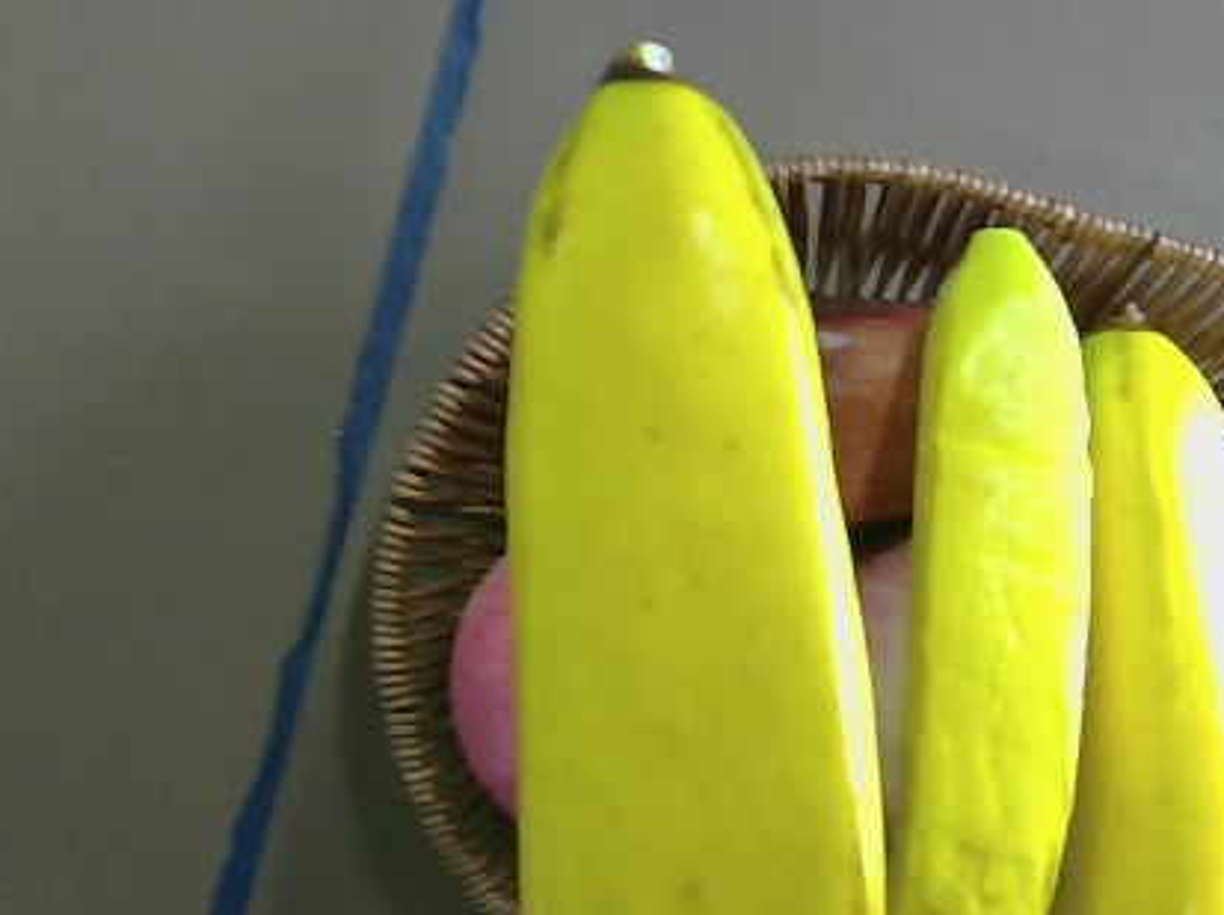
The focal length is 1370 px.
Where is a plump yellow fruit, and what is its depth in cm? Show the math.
Pixel: (703, 815)
Edge pixels: (516, 595), (850, 582)
Size in pixels = √((850 − 516)² + (595 − 582)²) = 334 px
Physical size ≈ 3.5 cm
Distance = focal length × physical size / size in pixels = 1370 × 3.5 / 334 = 14.4 cm
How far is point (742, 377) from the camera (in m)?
0.143
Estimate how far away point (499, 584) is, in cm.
32.2
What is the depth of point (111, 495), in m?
0.382
